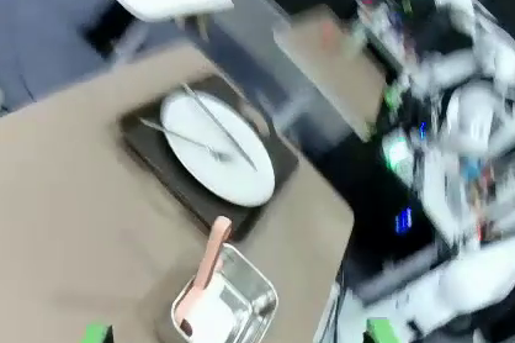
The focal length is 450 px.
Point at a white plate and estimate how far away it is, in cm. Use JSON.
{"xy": [232, 179], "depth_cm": 80.9}
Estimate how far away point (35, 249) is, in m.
0.51
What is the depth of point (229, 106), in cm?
96.3
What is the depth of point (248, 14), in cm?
286.9
